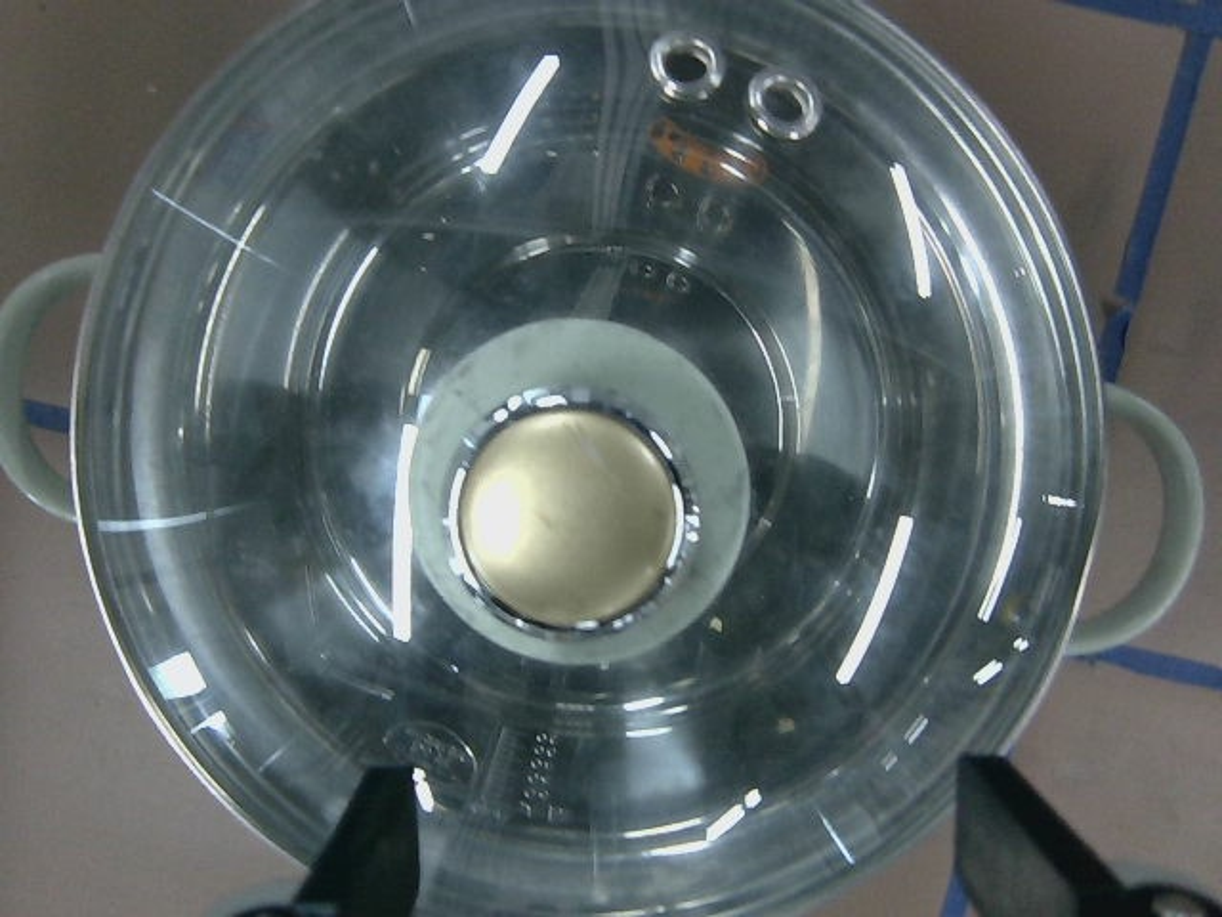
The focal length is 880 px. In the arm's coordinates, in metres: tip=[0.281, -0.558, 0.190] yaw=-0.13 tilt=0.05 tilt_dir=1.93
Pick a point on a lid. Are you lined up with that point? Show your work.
Lid: at (587, 430)
Going straight down, the gripper lands at: (659, 584)
Gap right in the picture ≈ -0.016 m
Gap up in the picture ≈ 0.064 m
Picture right, in the arm's axes = (cos(yaw), sin(yaw)) = (cos(-0.13), sin(-0.13)) = (0.992, -0.130)
Picture up, in the arm's axes = (-sin(yaw), cos(yaw)) = (0.130, 0.992)
Move = gap right × picture right + gap up × picture up = -0.016 × (0.992, -0.130) + 0.064 × (0.130, 0.992) = (-0.008, 0.066) m
Target = tip + move = (0.281, -0.558) + (-0.008, 0.066) = (0.273, -0.492) m
Distance to move = √((-0.008)² + 0.066²) = 0.066 m
Lined up (within 0.02 m)? 0.066 ≥ 0.02, so no
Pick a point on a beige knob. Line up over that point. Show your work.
Beige knob: at (566, 501)
Going straight down, the gripper lands at: (659, 584)
Gap right in the picture ≈ -0.020 m
Gap up in the picture ≈ 0.053 m
Picture right, in the arm's axes = (cos(yaw), sin(yaw)) = (cos(-0.13), sin(-0.13)) = (0.992, -0.130)
Picture up, in the arm's axes = (-sin(yaw), cos(yaw)) = (0.130, 0.992)
Move = gap right × picture right + gap up × picture up = -0.020 × (0.992, -0.130) + 0.053 × (0.130, 0.992) = (-0.013, 0.055) m
Target = tip + move = (0.281, -0.558) + (-0.013, 0.055) = (0.268, -0.503) m
Distance to move = √((-0.013)² + 0.055²) = 0.057 m
Lined up before the move (within 0.02 m)? 0.057 ≥ 0.02, so no
